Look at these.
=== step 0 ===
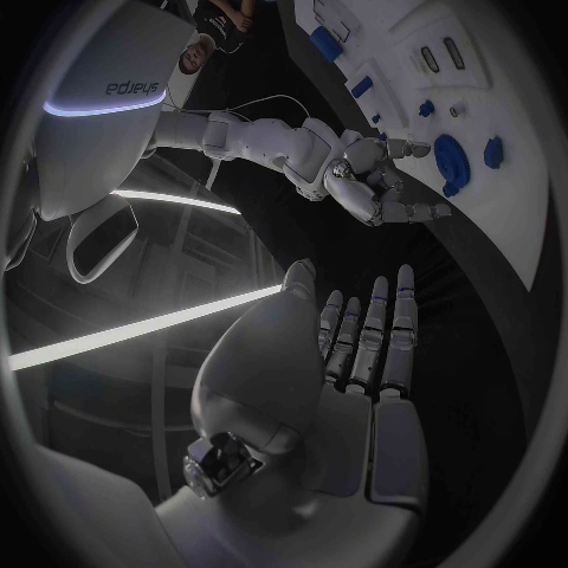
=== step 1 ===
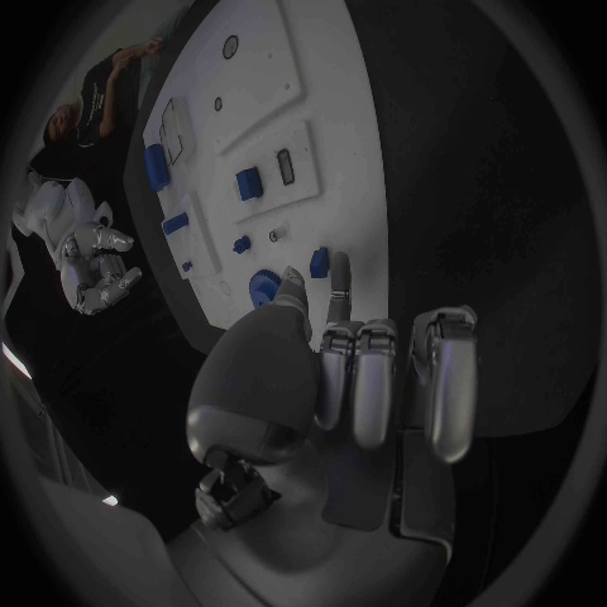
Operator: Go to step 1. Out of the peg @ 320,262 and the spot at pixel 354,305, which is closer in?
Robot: The peg @ 320,262
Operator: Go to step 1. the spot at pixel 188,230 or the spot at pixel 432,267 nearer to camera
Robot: The spot at pixel 432,267
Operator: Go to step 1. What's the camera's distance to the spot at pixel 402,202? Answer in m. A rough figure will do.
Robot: 0.1 m
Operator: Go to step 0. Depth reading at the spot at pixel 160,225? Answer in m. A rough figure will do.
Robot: 2.2 m
